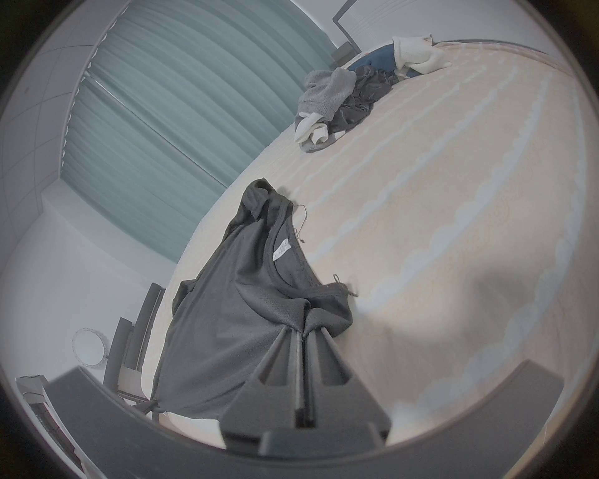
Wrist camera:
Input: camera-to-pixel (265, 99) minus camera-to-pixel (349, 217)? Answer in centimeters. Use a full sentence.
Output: Relative to the camera, pixel (265, 99) is deeper than pixel (349, 217) by 93.7 centimeters.
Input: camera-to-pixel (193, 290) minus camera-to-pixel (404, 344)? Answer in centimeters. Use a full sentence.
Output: Relative to the camera, pixel (193, 290) is deeper than pixel (404, 344) by 29.8 centimeters.
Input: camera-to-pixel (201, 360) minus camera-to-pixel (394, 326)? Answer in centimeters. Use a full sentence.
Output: Relative to the camera, pixel (201, 360) is deeper than pixel (394, 326) by 8.8 centimeters.
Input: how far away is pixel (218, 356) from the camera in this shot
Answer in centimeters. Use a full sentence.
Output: The depth of pixel (218, 356) is 15.5 centimeters.
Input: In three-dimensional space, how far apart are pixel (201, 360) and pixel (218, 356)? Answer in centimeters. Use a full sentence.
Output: The 3D distance between pixel (201, 360) and pixel (218, 356) comes to 5.9 centimeters.
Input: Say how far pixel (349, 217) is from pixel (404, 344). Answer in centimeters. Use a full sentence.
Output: The distance separating pixel (349, 217) and pixel (404, 344) is roughly 12.5 centimeters.
